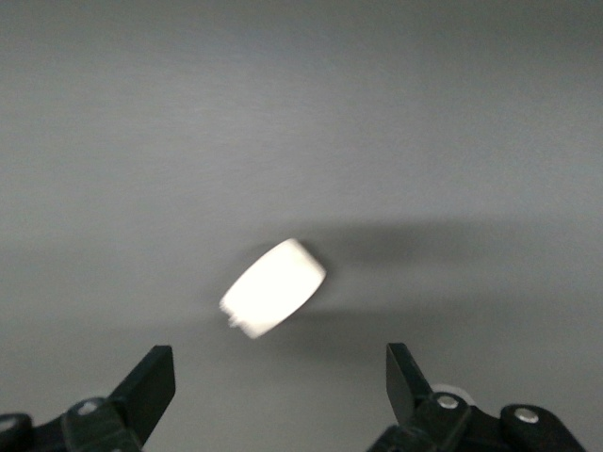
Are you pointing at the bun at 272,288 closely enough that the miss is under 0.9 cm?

nope

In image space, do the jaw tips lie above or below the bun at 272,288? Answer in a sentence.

The jaw tips appear below the bun at 272,288 in the photo.

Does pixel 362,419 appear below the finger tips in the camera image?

Yep.

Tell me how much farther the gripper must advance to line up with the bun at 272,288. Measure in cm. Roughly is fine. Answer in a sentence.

I'd say 7 cm.

